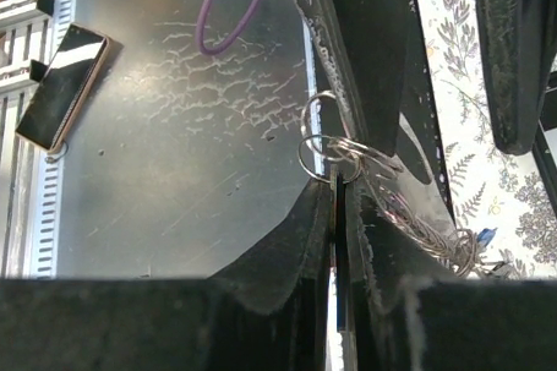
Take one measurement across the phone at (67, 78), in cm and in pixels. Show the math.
Physical span ≈ 15.8 cm
Opposite edges: (35, 143), (91, 32)
Apparent span = √((91 - 35)² + (143 - 32)²) = 124 px
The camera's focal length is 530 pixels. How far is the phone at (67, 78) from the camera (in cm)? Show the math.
Distance from the camera = focal length × physical span / apparent span = 530 × 15.8 / 124 = 67.5 cm
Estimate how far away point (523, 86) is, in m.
0.129
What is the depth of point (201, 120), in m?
0.613
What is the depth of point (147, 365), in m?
0.031
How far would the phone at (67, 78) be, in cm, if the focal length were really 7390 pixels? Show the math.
Distance from the camera = focal length × physical span / apparent span = 7390 × 15.8 / 124 = 941.6 cm
